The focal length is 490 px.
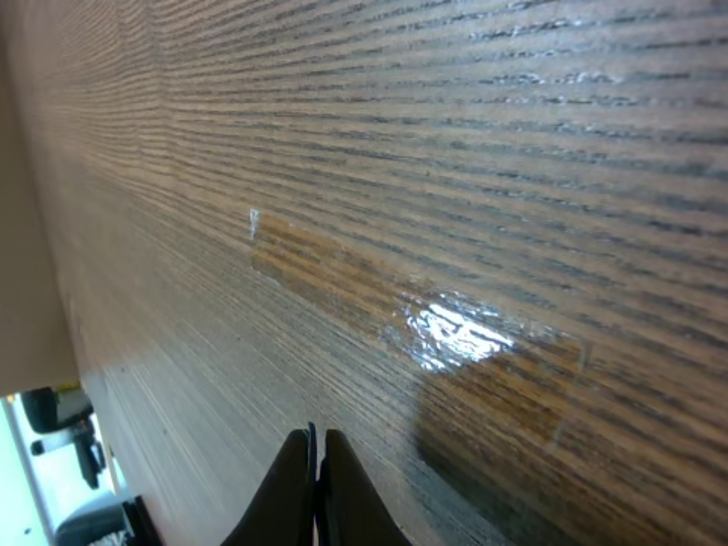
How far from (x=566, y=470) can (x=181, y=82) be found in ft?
0.47

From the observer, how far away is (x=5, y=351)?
692mm

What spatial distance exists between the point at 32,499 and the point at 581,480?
2.87m

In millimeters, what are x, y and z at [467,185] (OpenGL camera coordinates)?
(15, 13, -73)

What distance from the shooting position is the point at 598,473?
0.220 ft

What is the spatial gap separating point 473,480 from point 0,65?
30.19 inches

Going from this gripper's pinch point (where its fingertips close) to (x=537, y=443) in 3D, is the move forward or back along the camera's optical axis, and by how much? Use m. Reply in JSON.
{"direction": "back", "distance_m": 0.021}

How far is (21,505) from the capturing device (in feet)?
7.14

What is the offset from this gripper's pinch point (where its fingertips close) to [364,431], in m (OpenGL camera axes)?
(0.009, -0.001, -0.015)

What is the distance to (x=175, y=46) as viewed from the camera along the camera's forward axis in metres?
0.14

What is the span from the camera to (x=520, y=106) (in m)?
0.06

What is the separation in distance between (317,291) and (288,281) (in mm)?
13

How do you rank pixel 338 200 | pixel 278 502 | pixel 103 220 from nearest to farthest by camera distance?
pixel 278 502, pixel 338 200, pixel 103 220

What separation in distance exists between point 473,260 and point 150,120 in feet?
0.49

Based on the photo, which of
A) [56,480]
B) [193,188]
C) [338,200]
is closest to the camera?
[338,200]

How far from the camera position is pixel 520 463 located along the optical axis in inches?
3.03

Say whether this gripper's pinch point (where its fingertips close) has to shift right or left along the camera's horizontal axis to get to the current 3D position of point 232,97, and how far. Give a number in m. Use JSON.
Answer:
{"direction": "left", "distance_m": 0.024}

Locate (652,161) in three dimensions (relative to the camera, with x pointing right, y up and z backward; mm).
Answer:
(30, 12, -54)

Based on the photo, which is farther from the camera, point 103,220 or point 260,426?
point 103,220

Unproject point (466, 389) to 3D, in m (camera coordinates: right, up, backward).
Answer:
(0.016, -0.019, -0.082)

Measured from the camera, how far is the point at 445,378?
8.6 centimetres

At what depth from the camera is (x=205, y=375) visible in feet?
0.65

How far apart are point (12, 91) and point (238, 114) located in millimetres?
641

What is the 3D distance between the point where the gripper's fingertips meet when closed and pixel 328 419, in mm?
27

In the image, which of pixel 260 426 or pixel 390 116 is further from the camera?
pixel 260 426

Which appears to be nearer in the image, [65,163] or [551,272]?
[551,272]

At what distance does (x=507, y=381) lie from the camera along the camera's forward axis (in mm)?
75
